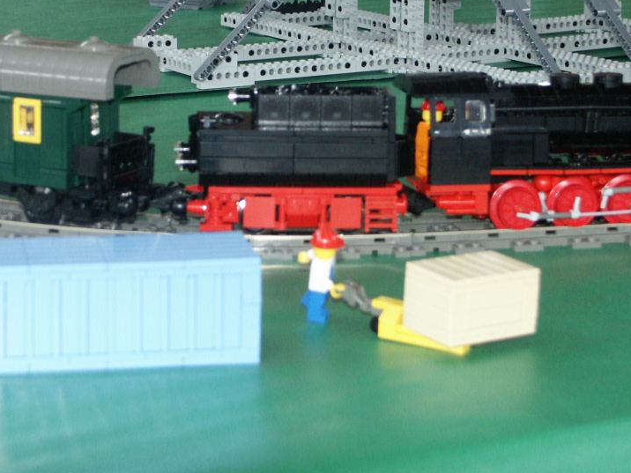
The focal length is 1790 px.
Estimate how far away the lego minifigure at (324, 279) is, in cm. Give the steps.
Endpoints: (329, 223), (307, 318)
Physical span ≈ 4.3 cm
Apparent span = √((329 - 307)² + (318 - 223)²) = 98 px
Depth = focal length · physical span / apparent span = 1790 · 4.3 / 98 = 78.5 cm
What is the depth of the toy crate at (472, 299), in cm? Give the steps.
Endpoints: (403, 298), (538, 298)
Physical span ≈ 5.9 cm
Apparent span = 538 - 403 = 135 px
Depth = focal length · physical span / apparent span = 1790 · 5.9 / 135 = 78.2 cm
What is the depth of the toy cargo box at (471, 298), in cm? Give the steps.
Endpoints: (403, 298), (539, 298)
Physical span ≈ 5.9 cm
Apparent span = 539 - 403 = 136 px
Depth = focal length · physical span / apparent span = 1790 · 5.9 / 136 = 77.7 cm
